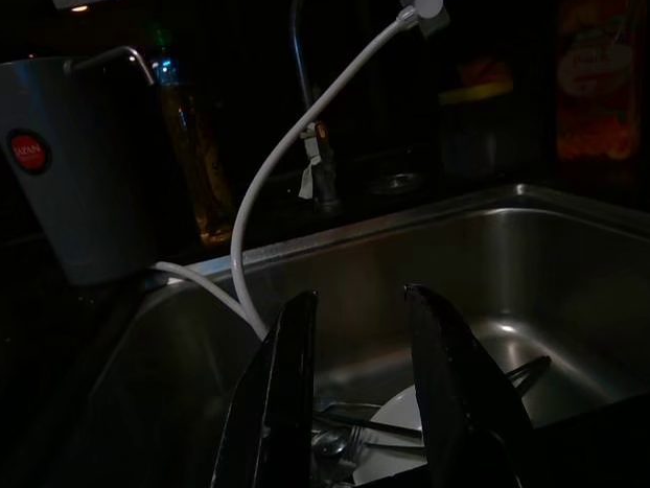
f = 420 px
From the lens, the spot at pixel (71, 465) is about 266 millimeters away.
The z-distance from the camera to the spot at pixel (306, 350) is 82 millimeters.
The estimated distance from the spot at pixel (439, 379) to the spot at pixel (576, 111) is 519 millimeters.
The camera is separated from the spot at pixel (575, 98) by 481 millimeters.
